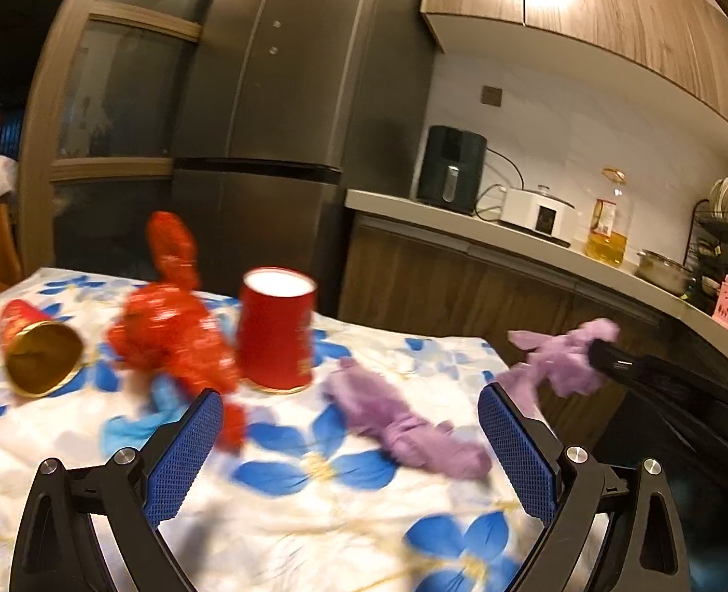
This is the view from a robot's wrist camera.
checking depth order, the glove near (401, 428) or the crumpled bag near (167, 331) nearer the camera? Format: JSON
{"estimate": "crumpled bag"}
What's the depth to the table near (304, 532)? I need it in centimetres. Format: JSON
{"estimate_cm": 12.6}
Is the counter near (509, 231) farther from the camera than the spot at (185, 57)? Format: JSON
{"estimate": false}
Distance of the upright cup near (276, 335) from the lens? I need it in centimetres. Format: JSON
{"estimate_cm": 22.0}
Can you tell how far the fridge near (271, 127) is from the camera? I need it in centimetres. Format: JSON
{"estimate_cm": 73.8}
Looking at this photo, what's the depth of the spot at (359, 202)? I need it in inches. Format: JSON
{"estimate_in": 32.2}
